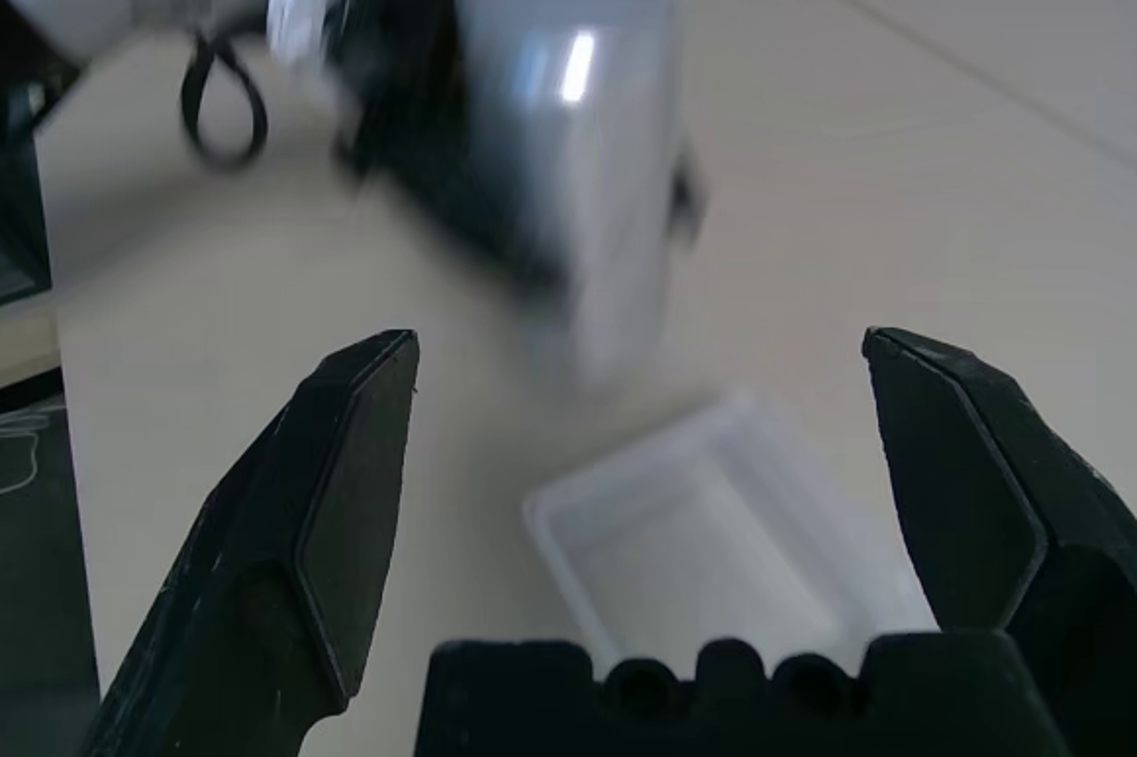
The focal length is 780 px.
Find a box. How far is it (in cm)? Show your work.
Pixel: (724, 540)
Edges: (583, 636), (830, 506)
Size in the image = √((830 − 583)² + (636 − 506)²) = 279 px
Actual size ≈ 11.0 cm
Depth = focal length × actual size ÷ size in the image = 780 × 11.0 ÷ 279 = 30.8 cm
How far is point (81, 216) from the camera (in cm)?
46.2
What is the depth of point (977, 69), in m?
0.562
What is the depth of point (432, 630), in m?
0.285
